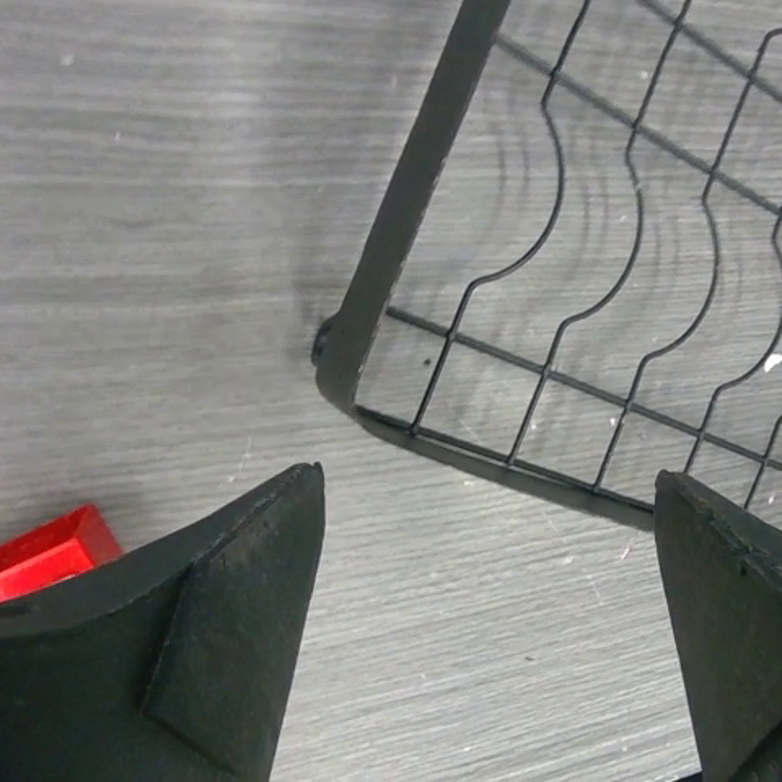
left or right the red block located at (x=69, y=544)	left
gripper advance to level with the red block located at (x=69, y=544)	0.5 cm
